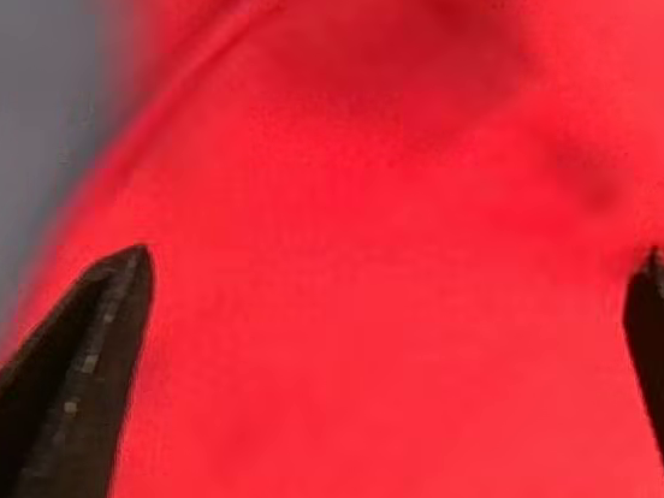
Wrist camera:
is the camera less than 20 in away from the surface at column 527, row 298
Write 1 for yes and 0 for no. 1
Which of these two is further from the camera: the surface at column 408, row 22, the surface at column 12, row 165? The surface at column 408, row 22.
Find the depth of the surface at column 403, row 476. Approx. 7.9 in.
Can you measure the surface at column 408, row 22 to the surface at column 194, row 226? Approx. 2.7 in.
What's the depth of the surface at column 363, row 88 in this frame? Approx. 7.1 in.
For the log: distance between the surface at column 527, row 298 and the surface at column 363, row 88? Approx. 2.9 in.
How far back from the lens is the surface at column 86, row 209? Approx. 6.4 in.
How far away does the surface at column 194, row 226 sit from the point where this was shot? Approx. 6.7 in.
